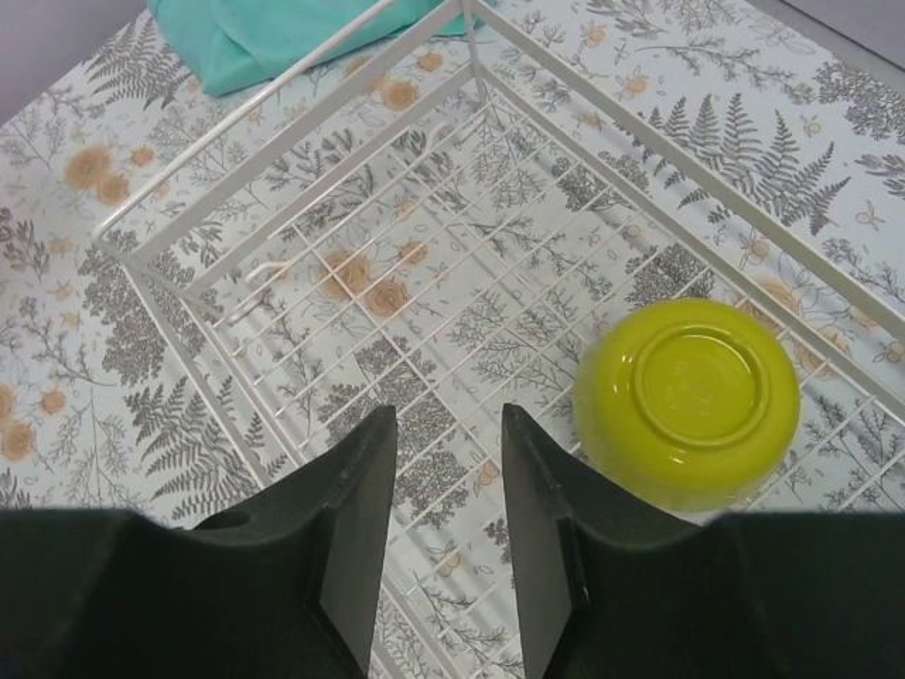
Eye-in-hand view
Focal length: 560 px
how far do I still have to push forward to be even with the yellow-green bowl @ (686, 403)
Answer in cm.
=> 6.1 centimeters forward.
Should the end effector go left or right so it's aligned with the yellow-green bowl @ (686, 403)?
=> right
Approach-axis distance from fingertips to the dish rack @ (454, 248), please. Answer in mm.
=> The dish rack @ (454, 248) is 231 millimeters ahead.
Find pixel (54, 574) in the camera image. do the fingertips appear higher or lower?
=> In the camera image, the fingertips appear higher than pixel (54, 574).
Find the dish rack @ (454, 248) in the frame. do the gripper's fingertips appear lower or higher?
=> In the frame, the gripper's fingertips appear lower than the dish rack @ (454, 248).
